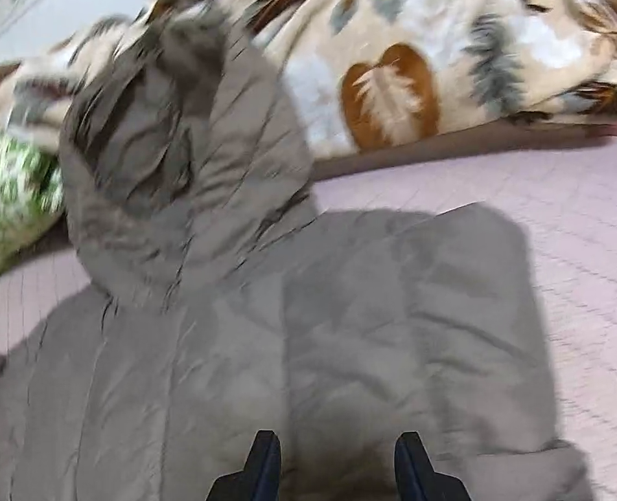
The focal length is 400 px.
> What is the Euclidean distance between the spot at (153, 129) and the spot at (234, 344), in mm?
That's roughly 287 millimetres.
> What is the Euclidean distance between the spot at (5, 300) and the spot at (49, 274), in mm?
That's roughly 112 millimetres.
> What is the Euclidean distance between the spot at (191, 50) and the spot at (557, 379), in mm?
That's roughly 399 millimetres.
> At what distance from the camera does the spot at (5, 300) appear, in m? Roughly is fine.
It's about 0.52 metres away.
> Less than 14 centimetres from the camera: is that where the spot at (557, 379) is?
No
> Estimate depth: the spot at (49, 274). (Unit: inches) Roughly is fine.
Close to 21 inches.
